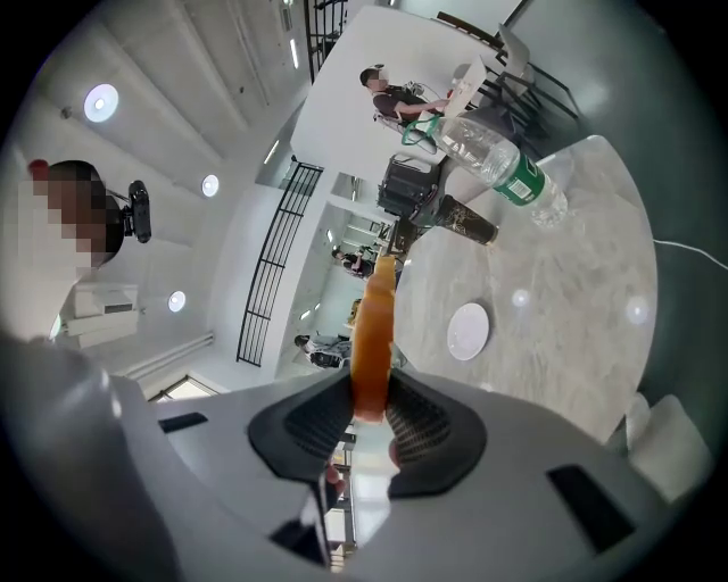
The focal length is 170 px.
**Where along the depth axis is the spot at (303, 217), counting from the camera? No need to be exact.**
414 cm or so.

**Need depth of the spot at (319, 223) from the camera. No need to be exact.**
About 423 cm.

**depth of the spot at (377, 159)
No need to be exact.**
325 cm, roughly.

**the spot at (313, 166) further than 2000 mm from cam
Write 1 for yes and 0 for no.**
1

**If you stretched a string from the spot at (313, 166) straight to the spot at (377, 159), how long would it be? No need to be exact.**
Roughly 206 cm in a straight line.

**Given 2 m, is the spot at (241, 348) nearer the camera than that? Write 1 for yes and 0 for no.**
0

